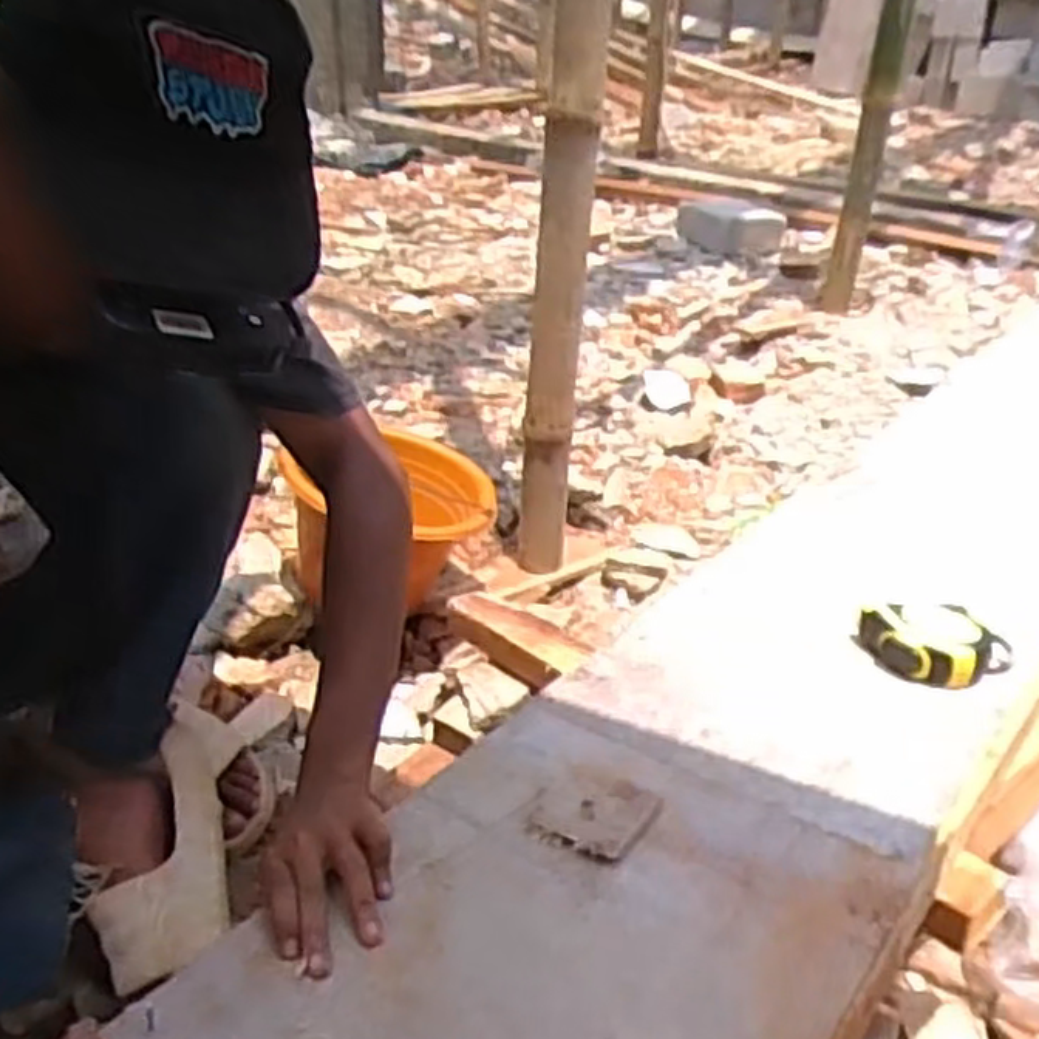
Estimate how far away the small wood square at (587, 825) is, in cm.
78.2
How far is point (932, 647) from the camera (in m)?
0.935
